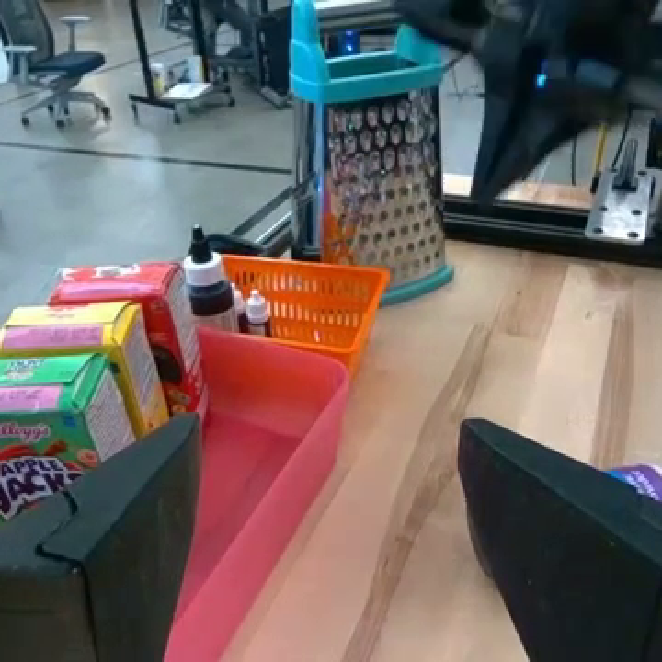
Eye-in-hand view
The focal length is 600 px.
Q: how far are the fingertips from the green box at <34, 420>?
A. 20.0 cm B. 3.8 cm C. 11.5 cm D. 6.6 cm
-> A.
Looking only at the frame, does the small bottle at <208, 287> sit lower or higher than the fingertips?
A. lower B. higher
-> B.
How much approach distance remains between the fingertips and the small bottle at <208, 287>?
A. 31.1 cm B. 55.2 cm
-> A.
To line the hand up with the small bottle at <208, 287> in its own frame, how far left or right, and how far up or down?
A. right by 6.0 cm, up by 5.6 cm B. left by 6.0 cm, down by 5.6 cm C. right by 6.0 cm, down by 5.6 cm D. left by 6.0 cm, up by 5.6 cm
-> B.
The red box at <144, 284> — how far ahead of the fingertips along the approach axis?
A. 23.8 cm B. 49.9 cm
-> A.
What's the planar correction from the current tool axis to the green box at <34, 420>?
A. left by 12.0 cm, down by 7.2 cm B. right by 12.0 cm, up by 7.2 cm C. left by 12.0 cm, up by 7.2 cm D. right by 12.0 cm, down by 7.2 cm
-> A.
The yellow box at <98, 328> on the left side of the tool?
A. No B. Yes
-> B.
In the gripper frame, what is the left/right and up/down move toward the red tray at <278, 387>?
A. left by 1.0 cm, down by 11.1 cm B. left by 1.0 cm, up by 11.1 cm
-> A.
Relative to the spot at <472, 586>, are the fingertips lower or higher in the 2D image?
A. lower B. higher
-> B.
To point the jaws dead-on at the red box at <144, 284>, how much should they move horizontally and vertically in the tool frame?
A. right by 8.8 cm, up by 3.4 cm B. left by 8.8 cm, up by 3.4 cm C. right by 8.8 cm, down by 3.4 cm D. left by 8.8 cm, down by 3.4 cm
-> D.
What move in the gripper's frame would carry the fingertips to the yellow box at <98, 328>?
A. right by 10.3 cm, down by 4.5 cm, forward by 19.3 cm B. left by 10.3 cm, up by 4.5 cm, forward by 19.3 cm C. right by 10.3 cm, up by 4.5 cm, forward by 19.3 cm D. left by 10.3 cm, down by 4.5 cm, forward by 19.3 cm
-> D.
